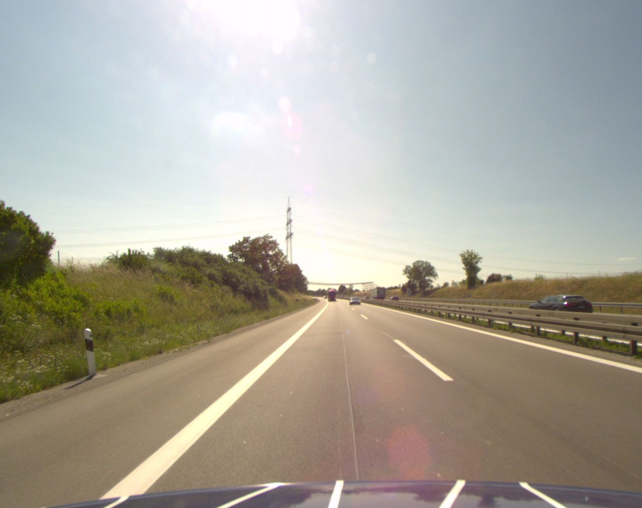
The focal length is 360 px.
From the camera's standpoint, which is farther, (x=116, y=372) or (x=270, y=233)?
(x=270, y=233)

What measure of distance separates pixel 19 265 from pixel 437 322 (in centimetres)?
1862

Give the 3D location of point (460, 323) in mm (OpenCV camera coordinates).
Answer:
(7576, 3762, 18646)

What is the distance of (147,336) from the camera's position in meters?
14.5

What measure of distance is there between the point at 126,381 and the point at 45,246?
30.1 feet

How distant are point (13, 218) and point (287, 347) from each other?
33.9 feet

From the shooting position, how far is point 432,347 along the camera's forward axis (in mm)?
10864

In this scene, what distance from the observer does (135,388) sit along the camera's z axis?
23.0 ft

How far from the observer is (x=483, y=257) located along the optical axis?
68557 mm

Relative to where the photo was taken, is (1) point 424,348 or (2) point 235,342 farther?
(2) point 235,342

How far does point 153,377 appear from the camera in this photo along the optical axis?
8051mm

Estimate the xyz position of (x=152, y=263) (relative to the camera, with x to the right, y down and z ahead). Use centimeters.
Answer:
(-1192, 81, 2641)

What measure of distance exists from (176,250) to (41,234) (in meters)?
18.1

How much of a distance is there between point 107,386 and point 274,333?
32.3 ft

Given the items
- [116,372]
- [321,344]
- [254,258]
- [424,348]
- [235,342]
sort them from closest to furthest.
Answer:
[116,372] → [424,348] → [321,344] → [235,342] → [254,258]

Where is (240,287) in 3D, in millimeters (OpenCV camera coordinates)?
(-7415, 3285, 34019)

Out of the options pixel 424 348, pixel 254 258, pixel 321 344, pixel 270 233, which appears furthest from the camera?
pixel 270 233

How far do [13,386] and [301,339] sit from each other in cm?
874

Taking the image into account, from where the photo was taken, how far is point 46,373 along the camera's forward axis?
761cm

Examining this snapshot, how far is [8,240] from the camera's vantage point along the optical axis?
41.0ft

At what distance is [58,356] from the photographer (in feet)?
32.2

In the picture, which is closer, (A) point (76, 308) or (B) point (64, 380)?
(B) point (64, 380)

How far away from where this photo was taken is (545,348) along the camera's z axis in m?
9.55
